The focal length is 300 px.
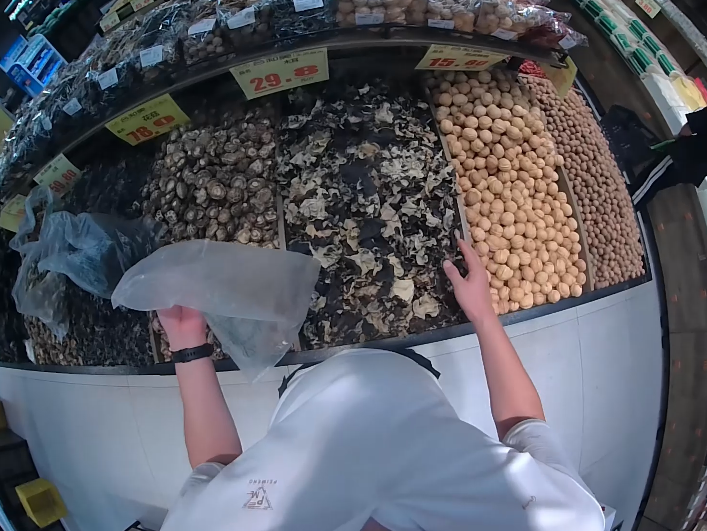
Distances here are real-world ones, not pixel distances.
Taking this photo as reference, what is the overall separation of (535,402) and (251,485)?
0.44 meters

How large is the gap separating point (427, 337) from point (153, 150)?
94.3 centimetres

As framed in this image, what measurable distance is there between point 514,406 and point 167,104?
0.96 meters

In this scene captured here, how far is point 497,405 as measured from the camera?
0.42m

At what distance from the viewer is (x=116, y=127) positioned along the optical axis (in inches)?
20.62

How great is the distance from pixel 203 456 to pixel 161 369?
41.4 cm

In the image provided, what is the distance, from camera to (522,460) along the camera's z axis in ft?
0.67

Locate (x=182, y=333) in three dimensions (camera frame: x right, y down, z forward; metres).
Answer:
(-0.267, 0.102, 0.397)

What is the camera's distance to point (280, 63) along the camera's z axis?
0.52 meters

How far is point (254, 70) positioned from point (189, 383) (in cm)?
62.9

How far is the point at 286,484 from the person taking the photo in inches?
7.96

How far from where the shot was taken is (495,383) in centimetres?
44.4

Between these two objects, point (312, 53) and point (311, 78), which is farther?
point (311, 78)

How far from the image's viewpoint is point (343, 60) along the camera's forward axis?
720 millimetres

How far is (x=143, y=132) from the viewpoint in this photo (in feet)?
1.94

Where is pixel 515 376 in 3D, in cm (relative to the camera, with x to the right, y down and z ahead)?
(27.3, 18.6, 42.0)

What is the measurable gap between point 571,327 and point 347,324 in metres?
1.59

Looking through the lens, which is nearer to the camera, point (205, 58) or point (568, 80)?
point (205, 58)

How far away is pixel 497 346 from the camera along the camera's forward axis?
0.46m

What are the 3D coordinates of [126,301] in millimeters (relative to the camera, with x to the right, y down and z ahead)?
(-248, 35, 251)
